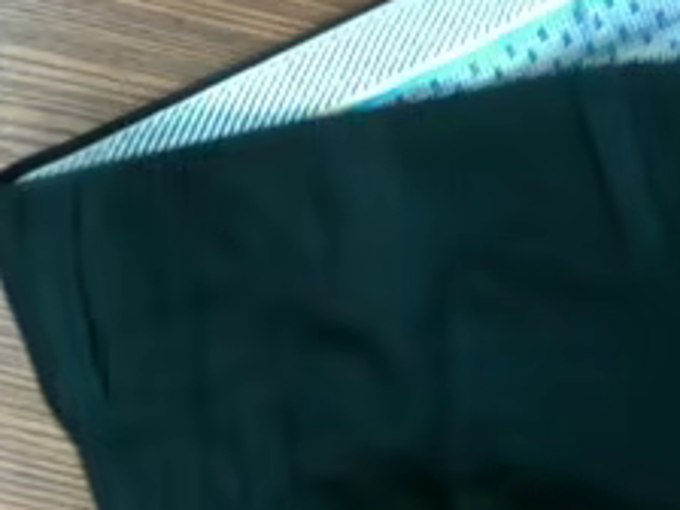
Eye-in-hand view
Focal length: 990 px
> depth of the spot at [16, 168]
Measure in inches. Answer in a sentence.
The spot at [16, 168] appears at a camera distance of 9.3 inches.
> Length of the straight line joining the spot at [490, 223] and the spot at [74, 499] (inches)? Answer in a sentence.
Measured in 3D, the distance from the spot at [490, 223] to the spot at [74, 499] is 5.1 inches.
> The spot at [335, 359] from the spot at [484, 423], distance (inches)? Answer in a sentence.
As the crow flies, the spot at [335, 359] to the spot at [484, 423] is 1.7 inches.
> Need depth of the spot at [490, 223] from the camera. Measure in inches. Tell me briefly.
The scene depth at the spot at [490, 223] is 10.0 inches.
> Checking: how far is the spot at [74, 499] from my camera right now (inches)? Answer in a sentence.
The picture puts the spot at [74, 499] at a depth of 9.9 inches.
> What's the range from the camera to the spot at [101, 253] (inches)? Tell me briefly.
The depth of the spot at [101, 253] is 9.6 inches.
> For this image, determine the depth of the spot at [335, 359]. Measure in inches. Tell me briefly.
The scene depth at the spot at [335, 359] is 10.0 inches.
